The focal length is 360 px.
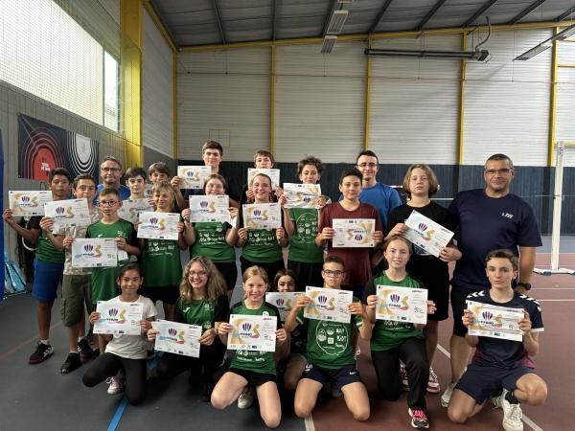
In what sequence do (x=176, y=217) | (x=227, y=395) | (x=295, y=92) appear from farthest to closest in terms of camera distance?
(x=295, y=92), (x=176, y=217), (x=227, y=395)

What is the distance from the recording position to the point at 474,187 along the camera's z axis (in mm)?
14008

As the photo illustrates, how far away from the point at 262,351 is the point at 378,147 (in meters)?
12.6

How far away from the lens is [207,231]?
3764 millimetres

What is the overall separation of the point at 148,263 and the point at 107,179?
120 centimetres

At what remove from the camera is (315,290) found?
3041 millimetres

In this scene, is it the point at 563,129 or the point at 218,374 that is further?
the point at 563,129

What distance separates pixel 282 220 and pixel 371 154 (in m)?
1.23

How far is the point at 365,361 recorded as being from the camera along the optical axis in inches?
155

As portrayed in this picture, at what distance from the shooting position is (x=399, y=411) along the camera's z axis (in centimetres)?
296

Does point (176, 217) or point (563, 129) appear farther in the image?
point (563, 129)

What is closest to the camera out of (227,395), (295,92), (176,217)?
(227,395)

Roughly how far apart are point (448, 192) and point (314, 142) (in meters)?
5.94

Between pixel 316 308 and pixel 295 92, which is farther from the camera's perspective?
pixel 295 92

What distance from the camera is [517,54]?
14.5 metres

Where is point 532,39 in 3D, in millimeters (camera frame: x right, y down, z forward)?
(9934, -7134, 14484)

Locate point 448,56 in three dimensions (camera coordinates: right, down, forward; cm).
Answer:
(618, -614, 1374)

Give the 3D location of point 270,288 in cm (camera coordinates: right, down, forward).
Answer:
(-17, 74, 360)

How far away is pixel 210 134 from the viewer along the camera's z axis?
46.5ft

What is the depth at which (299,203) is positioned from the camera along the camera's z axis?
3.69 m

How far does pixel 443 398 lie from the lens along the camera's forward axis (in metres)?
3.07

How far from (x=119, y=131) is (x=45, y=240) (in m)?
7.17

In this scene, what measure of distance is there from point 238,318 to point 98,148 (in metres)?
7.41
